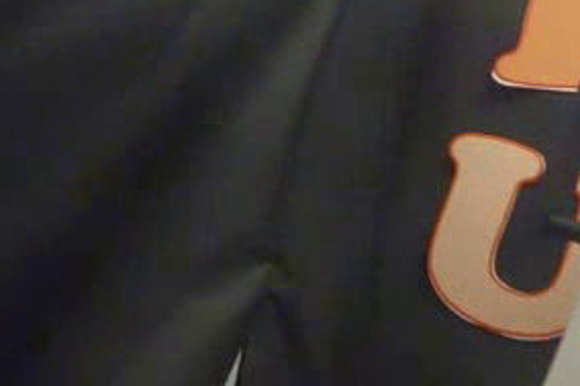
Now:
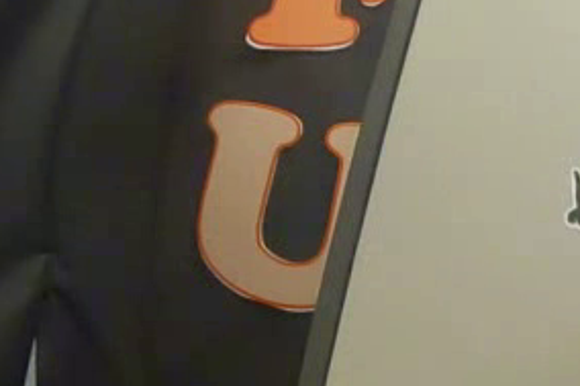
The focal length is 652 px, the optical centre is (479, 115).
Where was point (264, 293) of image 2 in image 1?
[492, 319]
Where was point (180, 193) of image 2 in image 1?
[412, 217]
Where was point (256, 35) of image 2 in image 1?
[502, 72]
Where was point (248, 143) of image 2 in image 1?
[488, 176]
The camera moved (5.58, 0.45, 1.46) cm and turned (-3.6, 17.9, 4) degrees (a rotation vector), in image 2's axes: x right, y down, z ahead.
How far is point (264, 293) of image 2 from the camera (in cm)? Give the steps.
Same point in image 1: (492, 319)
Lens distortion: too large to triangulate
Estimated depth ≈ 88.0 cm
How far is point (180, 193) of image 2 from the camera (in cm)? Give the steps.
Same point in image 1: (412, 217)
Lens distortion: too large to triangulate
Estimated depth ≈ 89.5 cm
